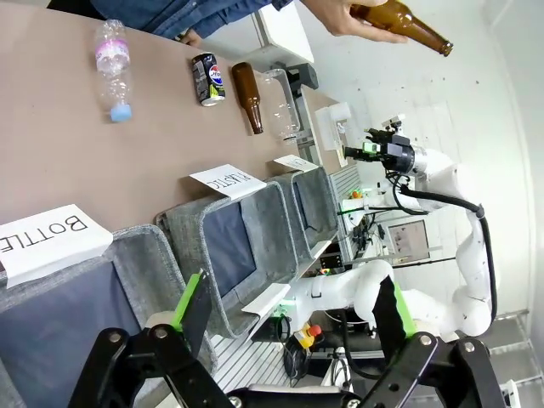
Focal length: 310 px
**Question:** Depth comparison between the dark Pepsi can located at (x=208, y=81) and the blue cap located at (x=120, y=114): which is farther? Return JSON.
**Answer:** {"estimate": "dark Pepsi can"}

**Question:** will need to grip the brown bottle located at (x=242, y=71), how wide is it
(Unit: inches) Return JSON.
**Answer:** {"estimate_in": 2.2}

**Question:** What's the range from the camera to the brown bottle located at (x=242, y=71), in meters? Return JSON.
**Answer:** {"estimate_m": 0.781}

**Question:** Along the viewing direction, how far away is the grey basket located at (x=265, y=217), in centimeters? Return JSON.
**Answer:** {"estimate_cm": 68.9}

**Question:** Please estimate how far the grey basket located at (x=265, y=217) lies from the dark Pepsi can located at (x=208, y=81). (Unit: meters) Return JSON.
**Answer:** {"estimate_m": 0.336}

